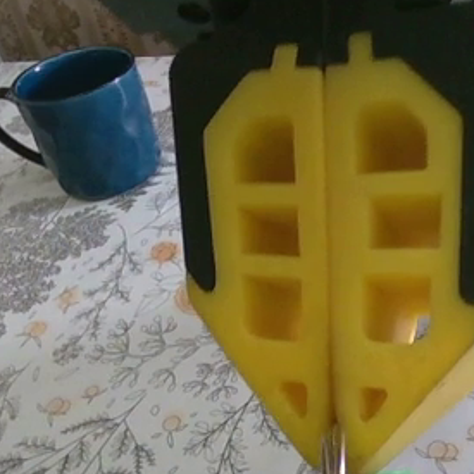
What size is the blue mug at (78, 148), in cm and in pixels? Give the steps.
Actual size ≈ 11.2 cm
Edge pixels: (48, 58), (95, 199)
Apparent size = √((95 − 48)² + (199 − 58)²) = 149 px
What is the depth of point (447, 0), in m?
0.089
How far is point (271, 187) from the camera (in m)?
0.100
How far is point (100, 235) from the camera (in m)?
0.470
